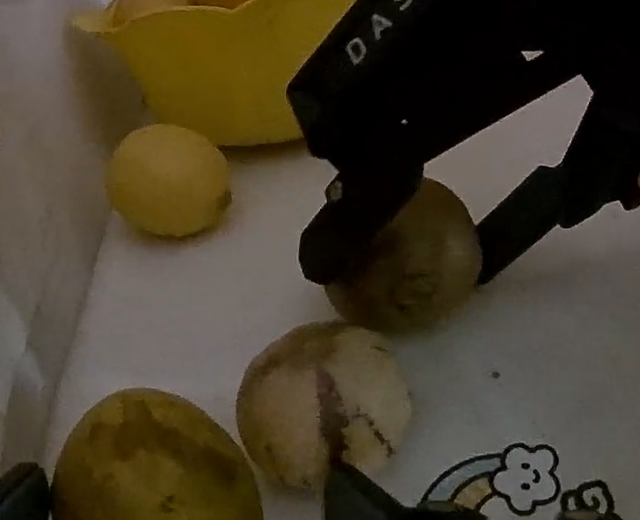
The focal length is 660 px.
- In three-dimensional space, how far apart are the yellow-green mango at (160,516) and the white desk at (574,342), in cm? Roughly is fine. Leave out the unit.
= 15
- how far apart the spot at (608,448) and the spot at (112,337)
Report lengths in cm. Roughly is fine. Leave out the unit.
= 19
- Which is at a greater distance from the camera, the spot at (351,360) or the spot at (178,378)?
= spot at (178,378)
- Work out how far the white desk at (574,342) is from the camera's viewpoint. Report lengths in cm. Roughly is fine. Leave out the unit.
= 21
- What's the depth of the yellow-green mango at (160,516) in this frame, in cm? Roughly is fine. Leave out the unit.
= 13
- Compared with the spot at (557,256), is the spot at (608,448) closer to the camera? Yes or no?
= Yes.
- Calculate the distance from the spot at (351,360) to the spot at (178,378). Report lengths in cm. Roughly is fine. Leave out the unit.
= 9
